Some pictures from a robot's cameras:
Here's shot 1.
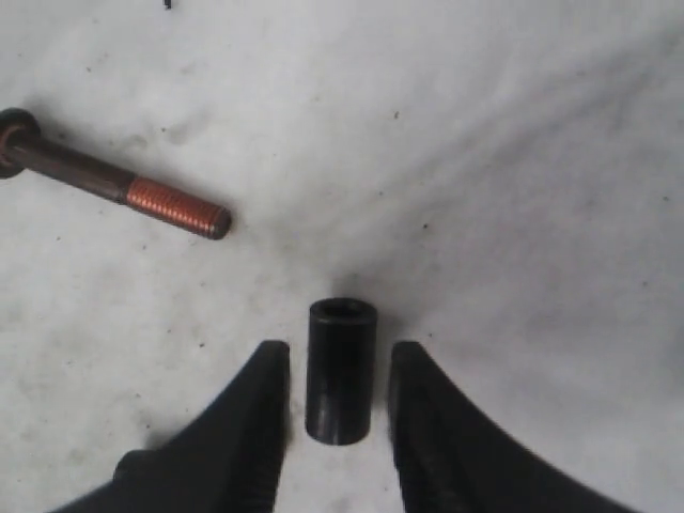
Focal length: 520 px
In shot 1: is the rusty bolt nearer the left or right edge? left
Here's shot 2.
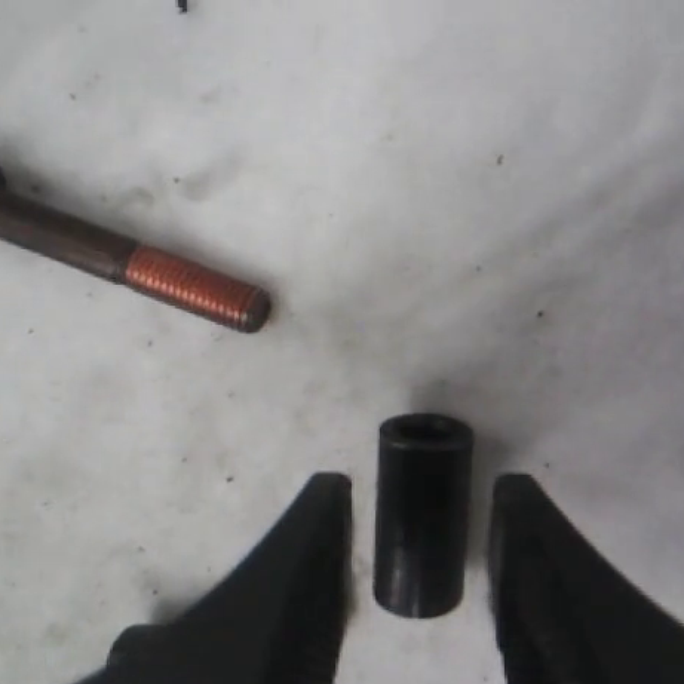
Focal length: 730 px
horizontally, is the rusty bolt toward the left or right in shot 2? left
